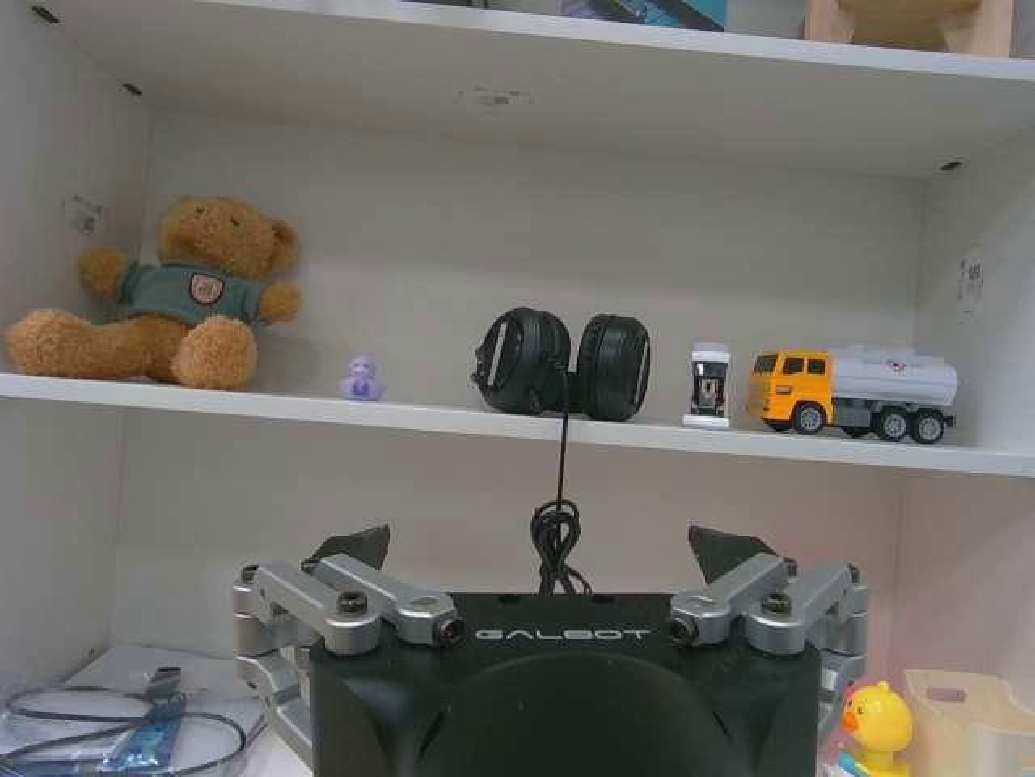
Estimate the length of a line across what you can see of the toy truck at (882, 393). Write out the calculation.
Physical size ≈ 20.2 cm
Opposite edges: (751, 384), (954, 399)
Size in pixels = sqrt((954 - 751)^2 + (399 - 384)^2) = 204 px
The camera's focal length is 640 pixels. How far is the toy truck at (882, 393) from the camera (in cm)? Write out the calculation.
Depth = focal length * physical size / size in pixels = 640 * 20.2 / 204 = 63.4 cm
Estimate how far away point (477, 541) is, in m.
0.767
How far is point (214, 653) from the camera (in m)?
0.758
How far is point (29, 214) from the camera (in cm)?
57.7
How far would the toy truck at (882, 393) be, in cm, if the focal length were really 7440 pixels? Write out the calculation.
Depth = focal length * physical size / size in pixels = 7440 * 20.2 / 204 = 736.7 cm
